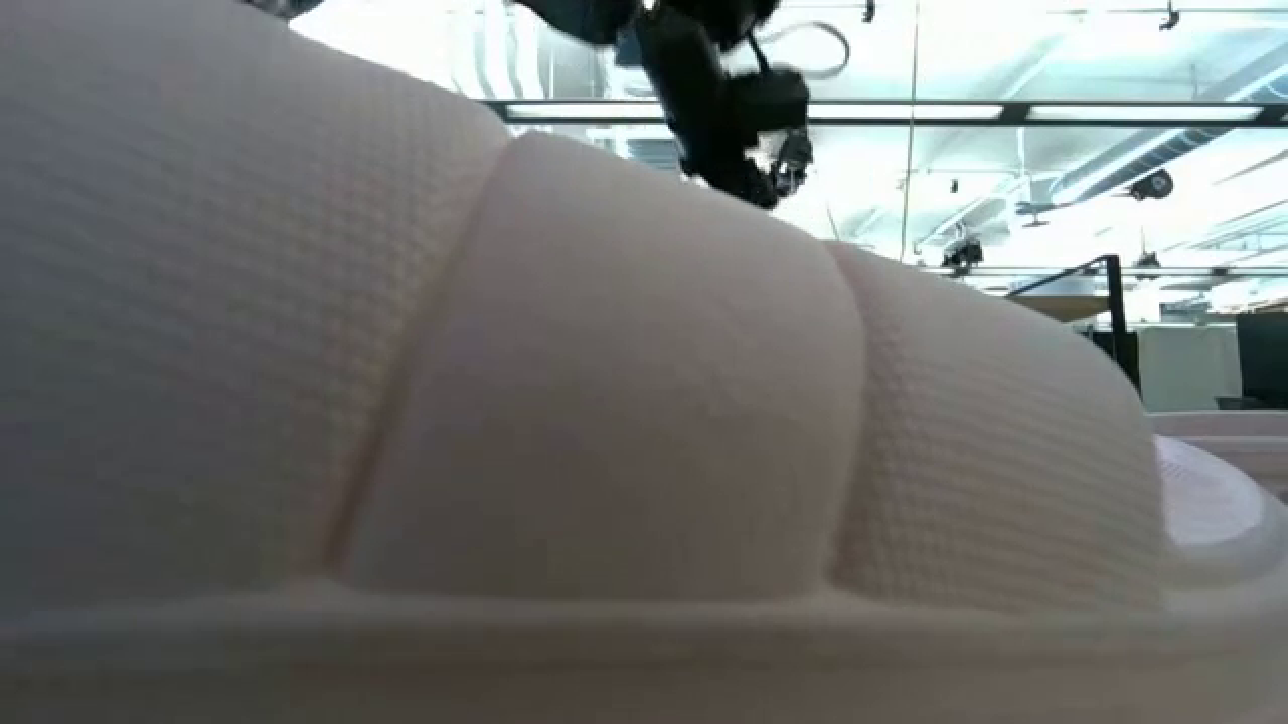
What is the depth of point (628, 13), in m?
0.539
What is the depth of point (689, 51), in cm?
48.4
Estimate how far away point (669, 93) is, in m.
0.509
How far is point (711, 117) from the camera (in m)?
0.525
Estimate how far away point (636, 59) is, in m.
0.471
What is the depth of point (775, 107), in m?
0.532
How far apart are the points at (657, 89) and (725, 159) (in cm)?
8.2
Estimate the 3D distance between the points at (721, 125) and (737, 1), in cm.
9.0
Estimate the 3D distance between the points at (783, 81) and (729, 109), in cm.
5.2
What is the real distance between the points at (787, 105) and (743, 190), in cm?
8.7
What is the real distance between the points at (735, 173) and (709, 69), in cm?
8.0
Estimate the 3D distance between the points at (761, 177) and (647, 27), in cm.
13.8
